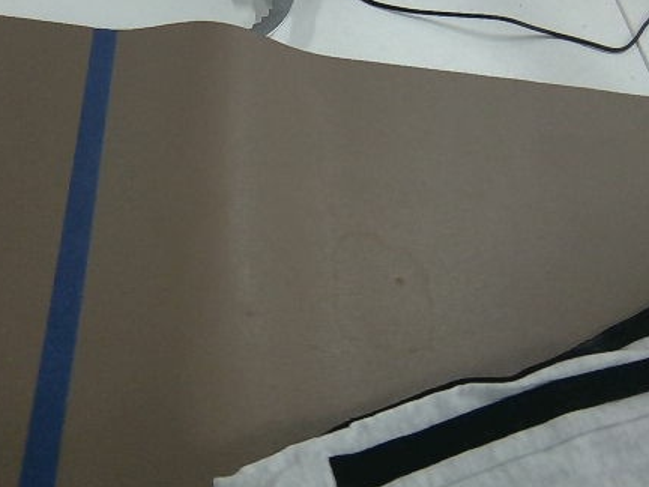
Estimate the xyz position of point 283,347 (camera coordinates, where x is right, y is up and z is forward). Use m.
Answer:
(-0.014, -0.036, 0.243)

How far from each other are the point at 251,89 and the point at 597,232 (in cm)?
16.2

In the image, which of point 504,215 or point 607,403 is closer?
point 607,403

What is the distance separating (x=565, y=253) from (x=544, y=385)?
66 millimetres

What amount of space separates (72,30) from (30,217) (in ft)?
0.32

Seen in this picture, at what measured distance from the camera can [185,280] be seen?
0.808 feet

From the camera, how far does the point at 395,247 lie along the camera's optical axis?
27.7 cm

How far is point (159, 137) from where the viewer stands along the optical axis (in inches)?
10.83

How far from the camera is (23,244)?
238 millimetres

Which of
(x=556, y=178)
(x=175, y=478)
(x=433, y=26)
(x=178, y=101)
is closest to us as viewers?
(x=175, y=478)

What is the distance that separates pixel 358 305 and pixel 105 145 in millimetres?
115

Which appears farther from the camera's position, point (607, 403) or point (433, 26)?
point (433, 26)

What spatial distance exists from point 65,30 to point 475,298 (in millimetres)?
204

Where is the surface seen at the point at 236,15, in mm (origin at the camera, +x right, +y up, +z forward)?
(-61, 158, 475)

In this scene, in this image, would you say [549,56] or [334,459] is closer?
[334,459]

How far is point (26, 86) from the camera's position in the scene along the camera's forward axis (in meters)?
0.27

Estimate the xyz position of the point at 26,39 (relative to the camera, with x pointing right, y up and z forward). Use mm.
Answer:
(-125, 85, 284)

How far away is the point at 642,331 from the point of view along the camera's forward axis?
28.6cm

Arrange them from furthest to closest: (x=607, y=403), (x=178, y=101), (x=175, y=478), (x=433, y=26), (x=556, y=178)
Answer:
(x=433, y=26), (x=556, y=178), (x=178, y=101), (x=607, y=403), (x=175, y=478)

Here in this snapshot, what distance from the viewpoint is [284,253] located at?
0.26m

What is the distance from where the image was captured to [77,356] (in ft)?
0.73

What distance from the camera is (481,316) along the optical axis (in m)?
0.27

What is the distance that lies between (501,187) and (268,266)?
0.12 meters
